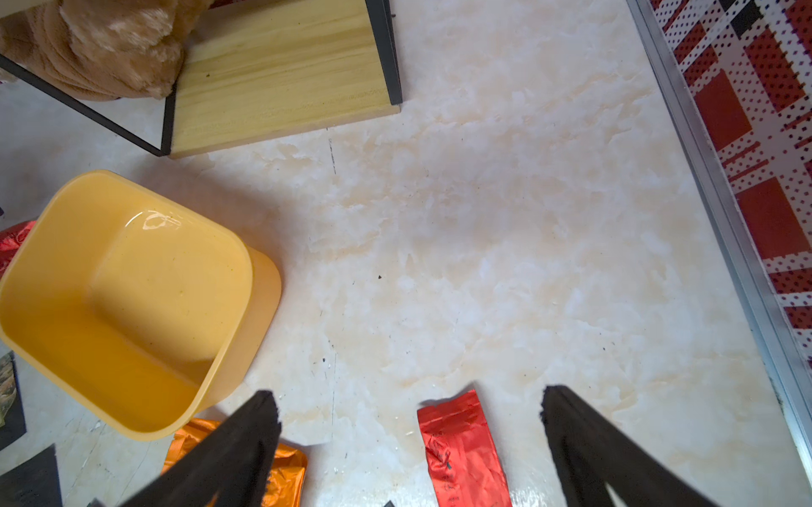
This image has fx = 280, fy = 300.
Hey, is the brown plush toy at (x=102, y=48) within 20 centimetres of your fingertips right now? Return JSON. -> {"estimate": false}
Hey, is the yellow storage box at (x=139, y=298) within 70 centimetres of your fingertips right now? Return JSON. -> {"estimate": true}
